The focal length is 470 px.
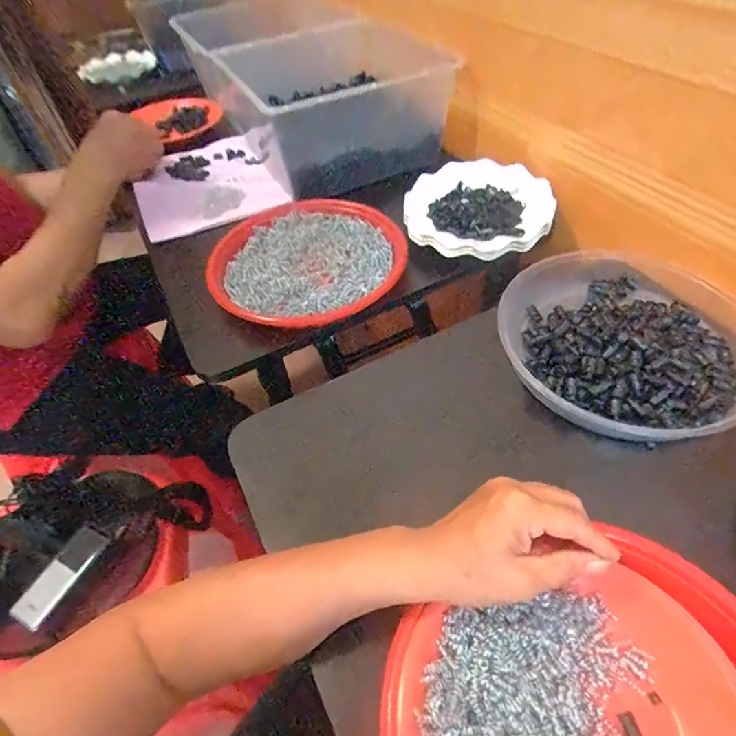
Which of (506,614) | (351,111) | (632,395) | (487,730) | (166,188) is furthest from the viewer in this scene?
(166,188)

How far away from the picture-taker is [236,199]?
2.447 ft

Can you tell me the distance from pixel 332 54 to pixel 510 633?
1.021 m

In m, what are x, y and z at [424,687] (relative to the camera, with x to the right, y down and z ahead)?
(0.034, 0.191, 0.281)

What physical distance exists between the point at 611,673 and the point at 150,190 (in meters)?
0.843

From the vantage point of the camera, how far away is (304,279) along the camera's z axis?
58.5cm

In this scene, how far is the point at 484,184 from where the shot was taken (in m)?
0.656

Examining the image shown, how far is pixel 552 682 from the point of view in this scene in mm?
284

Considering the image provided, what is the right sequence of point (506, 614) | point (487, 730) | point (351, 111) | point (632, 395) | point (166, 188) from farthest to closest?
1. point (166, 188)
2. point (351, 111)
3. point (632, 395)
4. point (506, 614)
5. point (487, 730)

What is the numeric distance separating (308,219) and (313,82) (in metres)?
0.459

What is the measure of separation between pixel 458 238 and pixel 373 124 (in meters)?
0.214

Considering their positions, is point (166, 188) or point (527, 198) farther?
point (166, 188)

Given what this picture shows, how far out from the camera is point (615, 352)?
1.414 feet

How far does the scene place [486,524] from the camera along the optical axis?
0.896 ft

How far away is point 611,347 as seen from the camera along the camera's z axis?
43.5 centimetres

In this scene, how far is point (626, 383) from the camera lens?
0.412 metres

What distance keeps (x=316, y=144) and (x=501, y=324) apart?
37.6 cm

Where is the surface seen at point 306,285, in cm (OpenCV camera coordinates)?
(-7.5, -10.2, 57.7)

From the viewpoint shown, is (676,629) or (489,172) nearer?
(676,629)

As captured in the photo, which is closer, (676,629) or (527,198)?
(676,629)

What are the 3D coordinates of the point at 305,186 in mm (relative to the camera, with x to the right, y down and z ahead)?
(-91, -265, 688)

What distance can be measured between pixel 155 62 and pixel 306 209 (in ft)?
2.822

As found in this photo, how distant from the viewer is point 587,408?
412 millimetres
